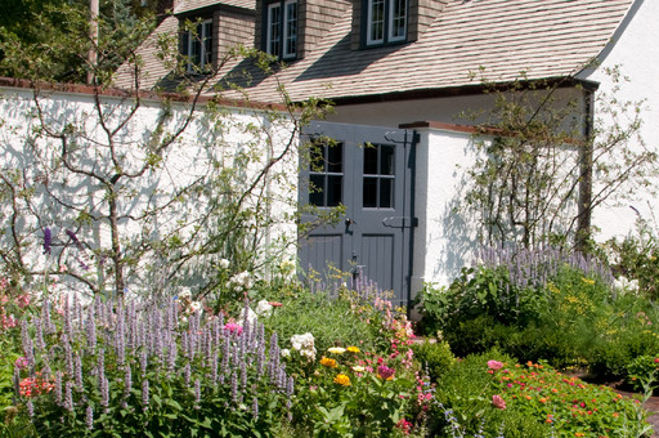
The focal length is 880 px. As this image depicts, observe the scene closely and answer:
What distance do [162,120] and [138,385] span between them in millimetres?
4437

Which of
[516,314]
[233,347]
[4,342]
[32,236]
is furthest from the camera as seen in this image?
[516,314]

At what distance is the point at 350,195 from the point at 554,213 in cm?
337

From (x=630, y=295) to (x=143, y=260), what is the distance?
5.64 meters

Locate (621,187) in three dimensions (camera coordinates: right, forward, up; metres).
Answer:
(4.31, 12.71, 0.47)

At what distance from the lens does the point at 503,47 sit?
13.6 metres

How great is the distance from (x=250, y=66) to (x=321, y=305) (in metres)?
12.0

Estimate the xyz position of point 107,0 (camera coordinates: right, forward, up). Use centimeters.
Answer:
(-391, 1631, 385)

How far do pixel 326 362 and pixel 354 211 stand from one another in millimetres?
4736

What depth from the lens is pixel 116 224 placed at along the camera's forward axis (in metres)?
8.21

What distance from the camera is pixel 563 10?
44.4 feet

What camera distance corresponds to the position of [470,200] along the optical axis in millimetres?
11129

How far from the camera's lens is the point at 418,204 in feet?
35.1

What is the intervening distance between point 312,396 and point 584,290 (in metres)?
5.67

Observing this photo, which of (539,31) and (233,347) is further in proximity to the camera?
(539,31)

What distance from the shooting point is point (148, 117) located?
851 centimetres

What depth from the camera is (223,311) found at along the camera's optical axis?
7814 mm

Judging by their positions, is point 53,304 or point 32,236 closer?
point 53,304

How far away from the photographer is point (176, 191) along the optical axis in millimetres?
8629

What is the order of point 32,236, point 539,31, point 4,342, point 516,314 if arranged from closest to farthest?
point 4,342
point 32,236
point 516,314
point 539,31

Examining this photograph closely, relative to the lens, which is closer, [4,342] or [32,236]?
[4,342]

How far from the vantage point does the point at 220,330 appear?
508cm

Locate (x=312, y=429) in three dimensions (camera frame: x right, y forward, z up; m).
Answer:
(-0.10, 5.15, -1.25)
